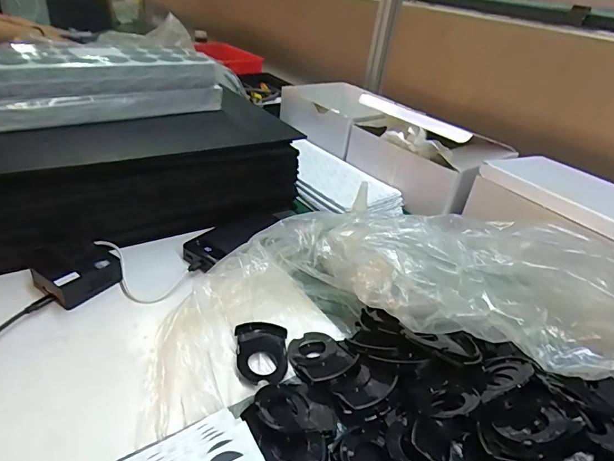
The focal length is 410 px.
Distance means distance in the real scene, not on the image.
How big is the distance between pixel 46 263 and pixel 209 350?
0.26 meters

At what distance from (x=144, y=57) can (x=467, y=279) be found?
57.4cm

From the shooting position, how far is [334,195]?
0.72m

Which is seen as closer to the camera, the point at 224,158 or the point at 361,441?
the point at 361,441

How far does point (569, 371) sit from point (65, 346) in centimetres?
50.1

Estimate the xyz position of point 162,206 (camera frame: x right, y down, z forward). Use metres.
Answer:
(-0.206, -0.034, 0.577)

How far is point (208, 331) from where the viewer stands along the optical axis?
44.1 centimetres

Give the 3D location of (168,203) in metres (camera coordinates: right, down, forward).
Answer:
(-0.198, -0.038, 0.582)

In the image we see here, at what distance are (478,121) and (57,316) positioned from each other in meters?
1.57

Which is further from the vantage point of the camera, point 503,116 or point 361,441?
point 503,116

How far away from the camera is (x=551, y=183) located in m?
0.62

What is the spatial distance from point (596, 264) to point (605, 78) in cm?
122.4

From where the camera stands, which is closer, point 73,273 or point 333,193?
point 73,273

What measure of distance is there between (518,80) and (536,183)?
41.49 inches

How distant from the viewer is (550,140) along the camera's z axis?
146.8 cm

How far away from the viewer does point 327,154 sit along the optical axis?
0.87 meters

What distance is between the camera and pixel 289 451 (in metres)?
0.36

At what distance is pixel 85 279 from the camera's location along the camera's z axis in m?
0.48

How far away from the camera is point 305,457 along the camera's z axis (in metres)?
0.35

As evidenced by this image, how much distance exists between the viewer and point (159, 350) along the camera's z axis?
0.41 metres

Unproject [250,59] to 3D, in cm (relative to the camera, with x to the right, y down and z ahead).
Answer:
(-19.7, -58.9, 142.4)

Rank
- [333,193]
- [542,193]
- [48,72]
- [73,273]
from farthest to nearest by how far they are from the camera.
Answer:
[333,193], [542,193], [48,72], [73,273]

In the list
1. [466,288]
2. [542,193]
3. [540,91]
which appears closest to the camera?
[466,288]
